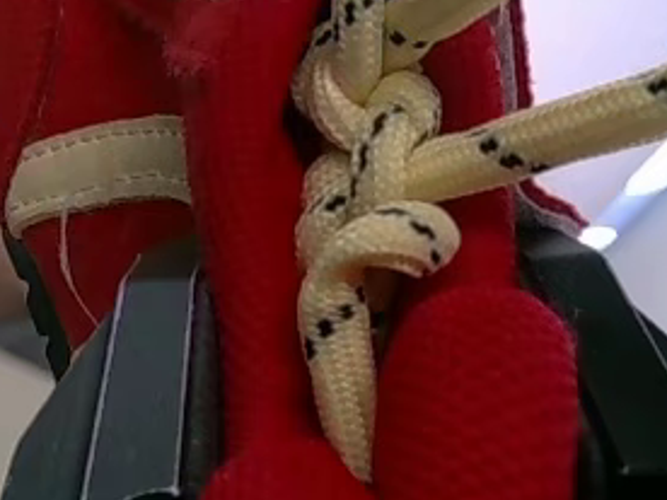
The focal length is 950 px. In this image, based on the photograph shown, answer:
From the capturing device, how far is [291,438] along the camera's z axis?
65 mm

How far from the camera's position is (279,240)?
0.073 meters

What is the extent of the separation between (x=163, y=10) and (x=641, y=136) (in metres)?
0.056

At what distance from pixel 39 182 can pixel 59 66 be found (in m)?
0.014

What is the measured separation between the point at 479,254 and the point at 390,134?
0.011 m

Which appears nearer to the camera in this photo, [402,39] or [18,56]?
[402,39]

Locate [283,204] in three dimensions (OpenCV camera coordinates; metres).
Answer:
(-0.004, -0.004, 0.074)

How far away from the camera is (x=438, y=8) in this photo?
0.072 m

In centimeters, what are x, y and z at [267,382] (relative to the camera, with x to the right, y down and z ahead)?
(-0.5, 1.0, 6.8)

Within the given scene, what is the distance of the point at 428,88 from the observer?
0.247 ft

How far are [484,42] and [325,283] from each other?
24mm

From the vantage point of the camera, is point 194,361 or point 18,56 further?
point 18,56

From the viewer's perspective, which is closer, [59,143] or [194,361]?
[194,361]

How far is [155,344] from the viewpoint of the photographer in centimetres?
7.3

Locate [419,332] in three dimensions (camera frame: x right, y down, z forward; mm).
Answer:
(6, 6, 65)

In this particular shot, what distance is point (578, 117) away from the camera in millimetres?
65

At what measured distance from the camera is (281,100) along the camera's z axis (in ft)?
0.248

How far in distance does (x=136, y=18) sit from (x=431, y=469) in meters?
0.065

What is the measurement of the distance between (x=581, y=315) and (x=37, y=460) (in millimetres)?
41

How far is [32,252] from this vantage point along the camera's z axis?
0.110m

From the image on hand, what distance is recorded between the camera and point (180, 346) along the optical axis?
0.072m
